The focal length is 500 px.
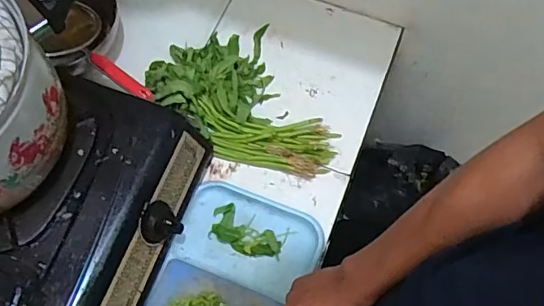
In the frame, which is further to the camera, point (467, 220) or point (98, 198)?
point (98, 198)

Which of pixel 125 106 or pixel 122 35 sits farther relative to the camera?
pixel 122 35

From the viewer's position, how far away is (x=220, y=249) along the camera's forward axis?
69.2 centimetres

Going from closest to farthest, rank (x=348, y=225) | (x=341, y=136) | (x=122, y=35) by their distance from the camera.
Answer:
1. (x=341, y=136)
2. (x=122, y=35)
3. (x=348, y=225)

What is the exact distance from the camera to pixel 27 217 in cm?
57.7

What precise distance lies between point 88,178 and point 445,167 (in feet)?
2.26

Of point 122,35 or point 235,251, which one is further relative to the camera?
point 122,35

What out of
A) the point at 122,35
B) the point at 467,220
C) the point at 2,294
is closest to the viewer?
the point at 467,220

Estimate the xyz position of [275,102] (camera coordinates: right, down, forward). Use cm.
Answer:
(0.6, -8.0, 80.1)

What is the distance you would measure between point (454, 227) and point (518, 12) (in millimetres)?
484

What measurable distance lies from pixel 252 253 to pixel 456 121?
53.8 centimetres

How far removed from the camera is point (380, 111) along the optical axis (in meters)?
1.01

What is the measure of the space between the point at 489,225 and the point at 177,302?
0.39m

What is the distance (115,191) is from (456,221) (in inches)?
15.31

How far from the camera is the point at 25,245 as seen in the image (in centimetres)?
57.1

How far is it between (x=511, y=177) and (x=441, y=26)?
490 millimetres

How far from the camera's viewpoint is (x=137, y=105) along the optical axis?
646 mm

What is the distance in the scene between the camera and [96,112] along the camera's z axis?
628 mm

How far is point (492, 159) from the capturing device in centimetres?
42.7

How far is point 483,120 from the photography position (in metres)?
0.97

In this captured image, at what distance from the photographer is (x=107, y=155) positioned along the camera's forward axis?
618 mm

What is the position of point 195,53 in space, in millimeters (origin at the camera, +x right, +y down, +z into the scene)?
(-120, -158, 793)

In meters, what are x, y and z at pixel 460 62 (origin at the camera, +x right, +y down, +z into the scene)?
(0.336, -0.162, 0.894)
